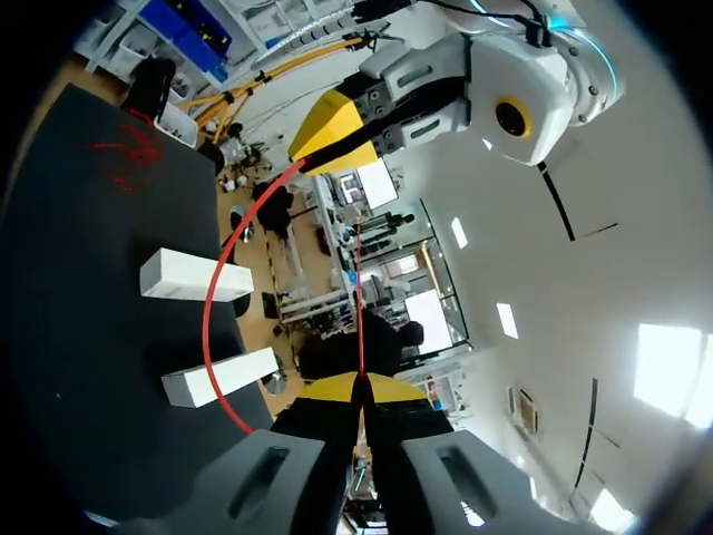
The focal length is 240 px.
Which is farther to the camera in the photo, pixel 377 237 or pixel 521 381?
pixel 377 237

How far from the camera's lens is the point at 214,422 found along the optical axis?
36.8cm

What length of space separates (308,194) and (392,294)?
2.275m

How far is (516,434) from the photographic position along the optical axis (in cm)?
296.0

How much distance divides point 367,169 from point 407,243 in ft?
12.204

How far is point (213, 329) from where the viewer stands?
497mm

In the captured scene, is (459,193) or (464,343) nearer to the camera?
(459,193)

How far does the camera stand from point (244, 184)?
7.133 feet

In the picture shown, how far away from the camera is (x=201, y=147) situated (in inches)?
51.32

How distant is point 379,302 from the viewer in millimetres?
3229

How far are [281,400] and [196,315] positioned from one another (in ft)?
5.093

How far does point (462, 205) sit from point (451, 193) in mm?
506

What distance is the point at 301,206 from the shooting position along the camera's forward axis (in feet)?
11.983

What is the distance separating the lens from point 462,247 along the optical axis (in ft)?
15.323

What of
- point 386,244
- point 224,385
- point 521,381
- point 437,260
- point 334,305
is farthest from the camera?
point 437,260

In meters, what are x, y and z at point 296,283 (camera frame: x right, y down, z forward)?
(-0.784, 0.128, 2.731)

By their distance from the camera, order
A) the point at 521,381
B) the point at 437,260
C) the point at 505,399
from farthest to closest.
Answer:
the point at 437,260 → the point at 505,399 → the point at 521,381

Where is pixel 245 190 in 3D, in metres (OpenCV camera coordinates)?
(-1.255, -0.888, 2.189)

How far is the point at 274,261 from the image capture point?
2398 mm

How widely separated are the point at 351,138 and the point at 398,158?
4.307 metres

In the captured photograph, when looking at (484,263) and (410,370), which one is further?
(410,370)

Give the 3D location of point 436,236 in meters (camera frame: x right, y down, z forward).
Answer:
(1.890, -0.926, 5.793)

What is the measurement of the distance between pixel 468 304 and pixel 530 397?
3.008 metres
